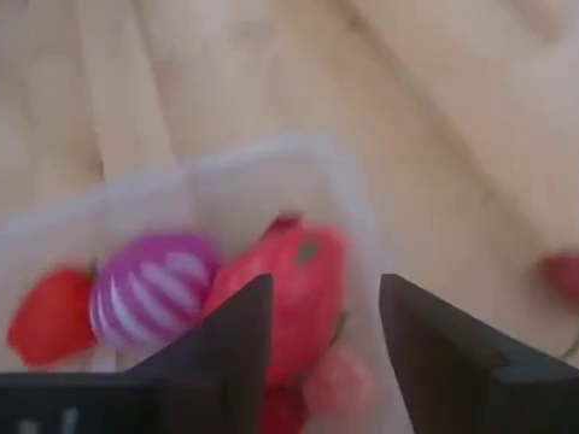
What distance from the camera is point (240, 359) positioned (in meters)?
0.064

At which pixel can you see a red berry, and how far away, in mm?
(54, 316), 185 mm

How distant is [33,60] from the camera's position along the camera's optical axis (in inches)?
11.89

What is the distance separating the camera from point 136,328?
15.2 centimetres

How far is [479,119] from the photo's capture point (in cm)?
19.5

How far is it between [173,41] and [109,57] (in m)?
0.050

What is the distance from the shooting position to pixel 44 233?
22.7 cm

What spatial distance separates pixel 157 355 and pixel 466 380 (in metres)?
0.051

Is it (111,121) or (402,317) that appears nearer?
(402,317)

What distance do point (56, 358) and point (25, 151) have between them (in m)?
0.149

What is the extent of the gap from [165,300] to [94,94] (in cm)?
18.6

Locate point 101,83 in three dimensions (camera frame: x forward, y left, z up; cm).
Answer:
(27.2, 13.0, 9.3)

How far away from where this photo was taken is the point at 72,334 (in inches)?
7.18

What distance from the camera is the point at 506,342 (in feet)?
0.216

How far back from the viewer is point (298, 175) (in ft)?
0.671

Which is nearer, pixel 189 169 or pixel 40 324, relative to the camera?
pixel 40 324

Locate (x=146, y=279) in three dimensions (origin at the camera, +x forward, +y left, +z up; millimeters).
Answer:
(153, 56, -24)

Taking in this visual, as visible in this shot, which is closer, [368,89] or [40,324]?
[40,324]
